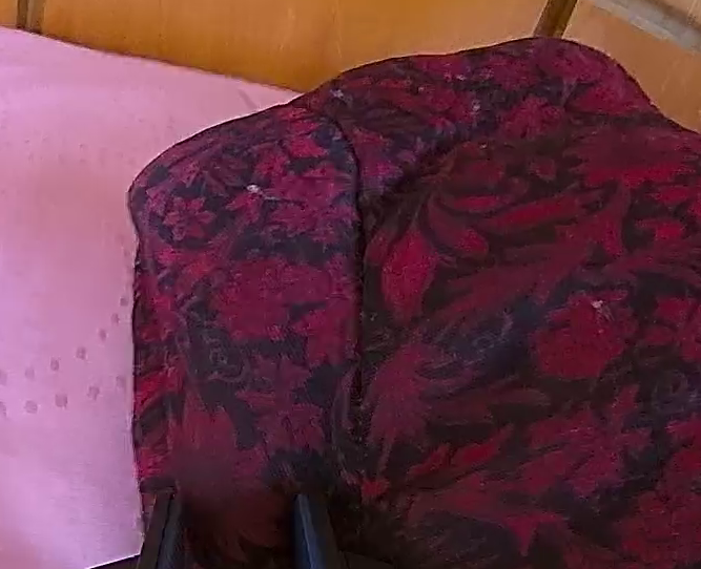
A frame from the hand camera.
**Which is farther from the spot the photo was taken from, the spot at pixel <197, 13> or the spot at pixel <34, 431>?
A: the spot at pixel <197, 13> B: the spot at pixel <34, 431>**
A: the spot at pixel <197, 13>

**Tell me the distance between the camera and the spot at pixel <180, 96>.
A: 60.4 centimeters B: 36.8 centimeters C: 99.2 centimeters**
B: 36.8 centimeters

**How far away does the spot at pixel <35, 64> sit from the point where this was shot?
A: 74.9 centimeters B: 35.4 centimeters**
B: 35.4 centimeters

